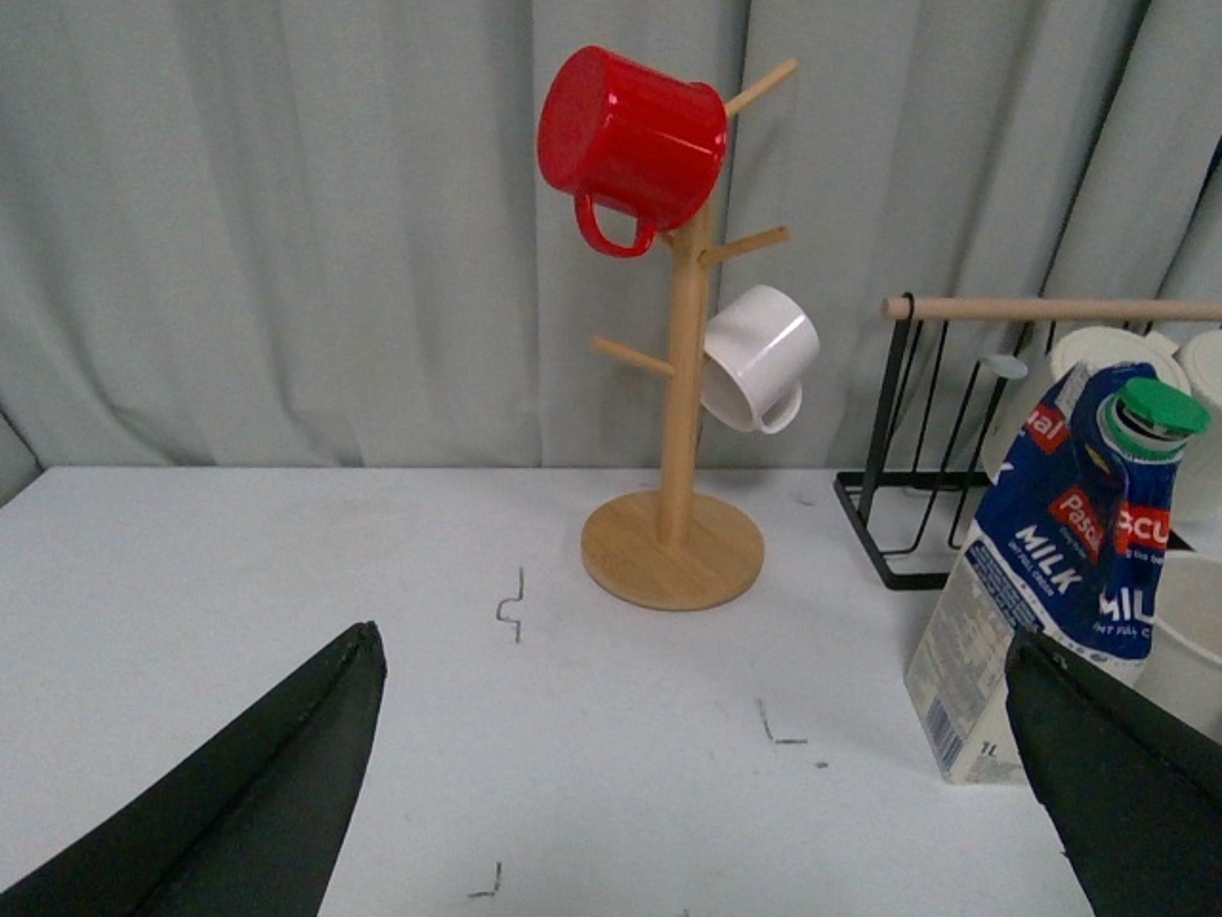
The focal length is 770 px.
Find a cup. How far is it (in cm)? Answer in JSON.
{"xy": [760, 339], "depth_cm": 45.9}
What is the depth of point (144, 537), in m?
0.543
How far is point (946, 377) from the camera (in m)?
0.551
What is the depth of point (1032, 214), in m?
0.500
